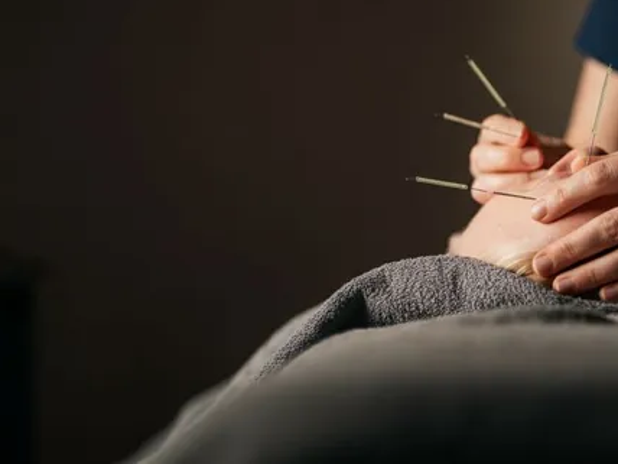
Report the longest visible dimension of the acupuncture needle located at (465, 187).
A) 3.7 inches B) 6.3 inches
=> A
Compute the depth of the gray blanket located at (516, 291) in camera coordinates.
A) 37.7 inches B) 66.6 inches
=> A
